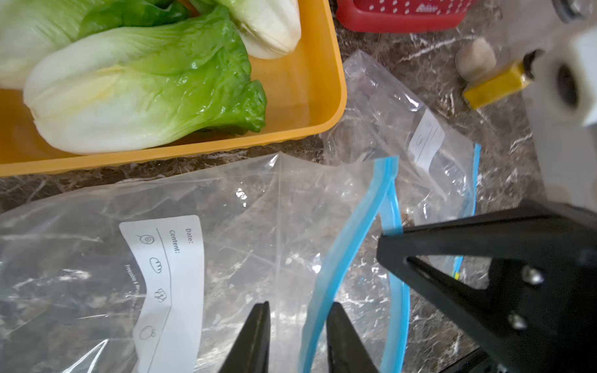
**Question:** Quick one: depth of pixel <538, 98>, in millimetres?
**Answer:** 532 mm

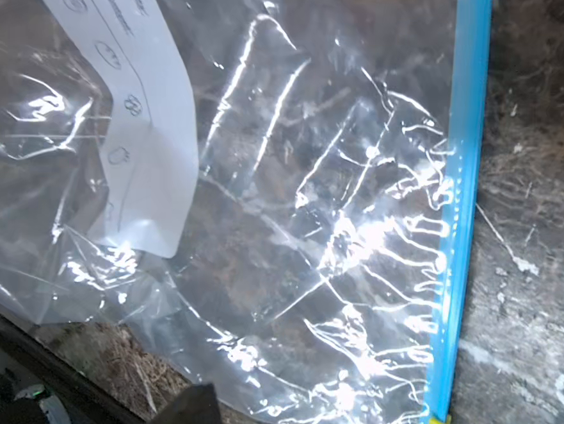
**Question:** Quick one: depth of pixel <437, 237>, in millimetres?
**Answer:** 181 mm

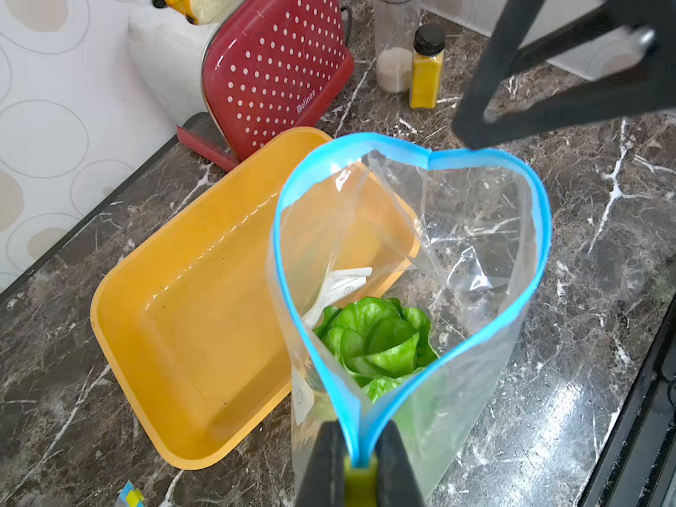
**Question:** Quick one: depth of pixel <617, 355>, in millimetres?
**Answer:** 365 mm

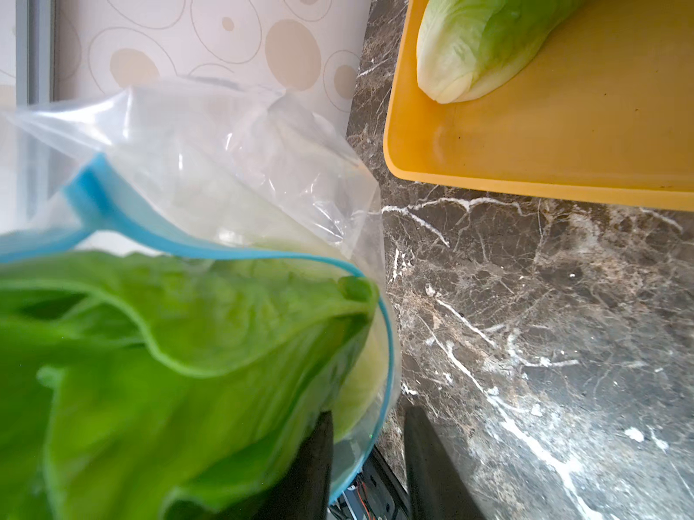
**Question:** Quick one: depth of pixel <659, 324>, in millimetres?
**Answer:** 174 mm

